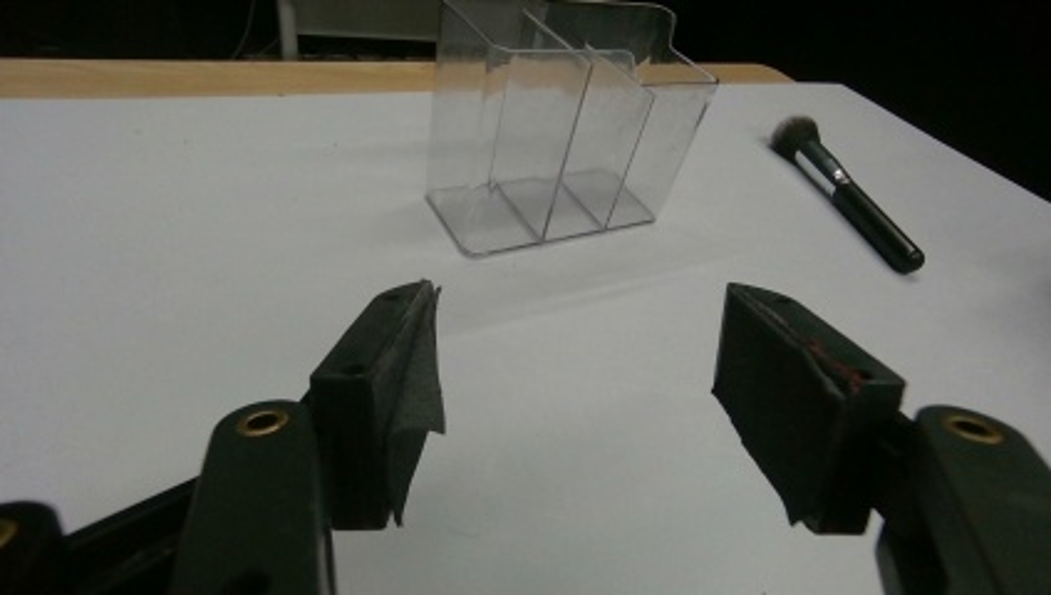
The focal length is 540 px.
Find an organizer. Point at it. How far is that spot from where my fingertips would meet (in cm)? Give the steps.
Where the fingertips would meet: pixel (574, 328), depth: about 11.2 cm
Organizer: pixel (571, 95), depth: about 22.1 cm
Forward = object depth - fingertip depth = 22.1 - 11.2 = 10.9 cm
Right of the fingertips: about 0.9 cm
Down from the fingertips: about -9.0 cm
Distance = sqrt(forward^2 + right^2 + down^2) = sqrt(10.9^2 + 0.9^2 + (-9.0)^2) = 14.2 cm
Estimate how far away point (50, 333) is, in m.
0.183
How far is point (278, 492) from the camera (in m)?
0.056
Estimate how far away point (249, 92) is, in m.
0.370
